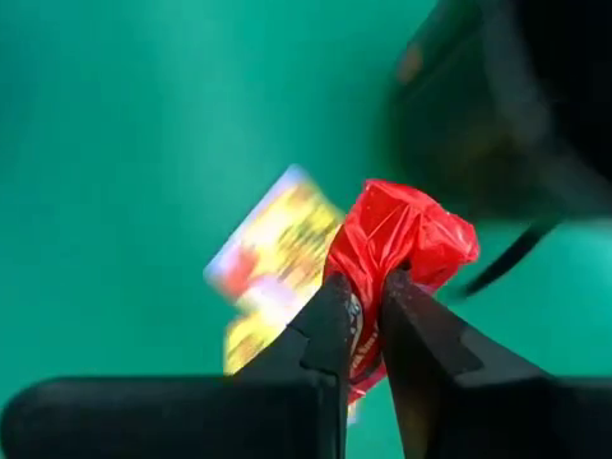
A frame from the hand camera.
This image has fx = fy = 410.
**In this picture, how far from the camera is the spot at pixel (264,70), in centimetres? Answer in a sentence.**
It's 27.3 centimetres away.

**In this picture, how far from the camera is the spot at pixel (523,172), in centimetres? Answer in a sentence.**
It's 17.4 centimetres away.

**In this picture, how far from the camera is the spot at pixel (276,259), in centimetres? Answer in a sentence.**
It's 25.7 centimetres away.

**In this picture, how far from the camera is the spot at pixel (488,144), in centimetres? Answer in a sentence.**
It's 18.0 centimetres away.

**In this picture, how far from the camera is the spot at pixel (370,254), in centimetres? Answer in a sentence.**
It's 10.5 centimetres away.

